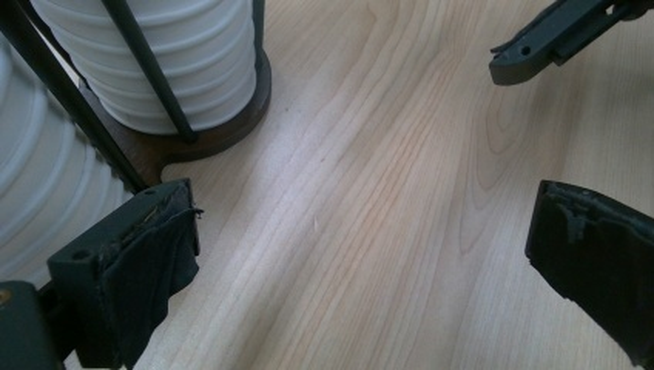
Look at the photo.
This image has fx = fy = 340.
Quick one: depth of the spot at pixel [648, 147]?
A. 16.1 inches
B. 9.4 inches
B.
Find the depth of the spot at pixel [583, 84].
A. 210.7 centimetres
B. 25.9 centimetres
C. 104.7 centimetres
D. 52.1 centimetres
B.
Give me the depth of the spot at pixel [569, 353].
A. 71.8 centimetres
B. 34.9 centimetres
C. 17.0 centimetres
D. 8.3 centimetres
C.
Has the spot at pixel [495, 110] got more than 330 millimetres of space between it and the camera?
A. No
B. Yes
A.
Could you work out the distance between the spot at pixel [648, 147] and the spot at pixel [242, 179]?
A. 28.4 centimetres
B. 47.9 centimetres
A.
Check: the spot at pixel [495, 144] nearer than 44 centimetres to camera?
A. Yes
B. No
A.
